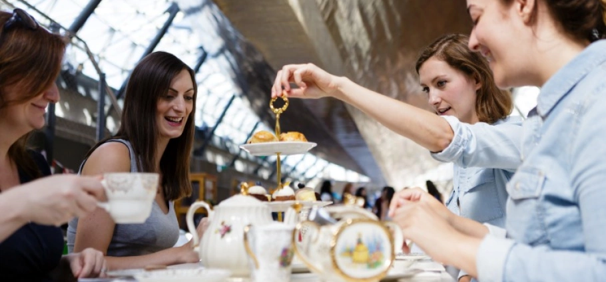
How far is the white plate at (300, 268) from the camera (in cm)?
148.5
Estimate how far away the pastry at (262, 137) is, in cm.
191.8
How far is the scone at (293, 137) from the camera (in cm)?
188.9
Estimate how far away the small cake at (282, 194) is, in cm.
164.4
